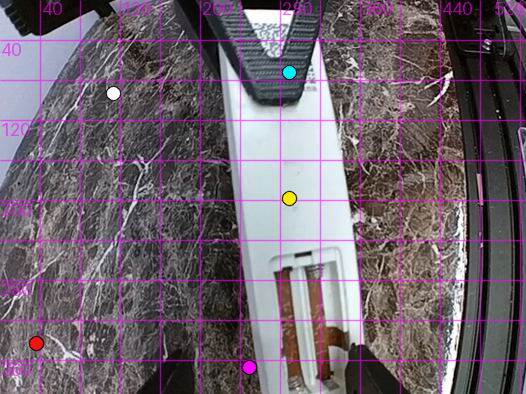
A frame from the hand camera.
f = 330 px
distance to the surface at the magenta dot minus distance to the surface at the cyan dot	139 millimeters.
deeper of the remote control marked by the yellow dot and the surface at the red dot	The surface at the red dot.
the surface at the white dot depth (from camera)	456 millimeters.
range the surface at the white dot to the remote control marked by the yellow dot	457 millimeters.
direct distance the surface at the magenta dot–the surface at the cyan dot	225 millimeters.
